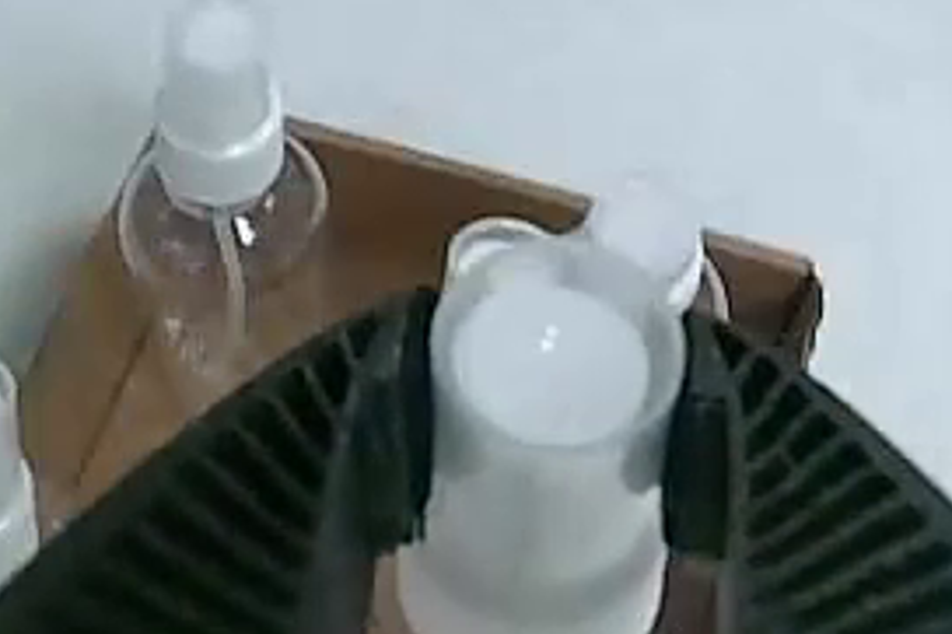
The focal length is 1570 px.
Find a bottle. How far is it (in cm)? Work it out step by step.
Position in the image: (225, 201)
Edges: (137, 162), (323, 214)
Size in pixels = sqrt((323 - 137)^2 + (214 - 162)^2) = 193 px
Actual size ≈ 3.8 cm
Depth = focal length * actual size / size in pixels = 1570 * 3.8 / 193 = 30.9 cm
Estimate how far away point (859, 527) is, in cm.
10.7
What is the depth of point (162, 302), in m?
0.336
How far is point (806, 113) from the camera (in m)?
0.463
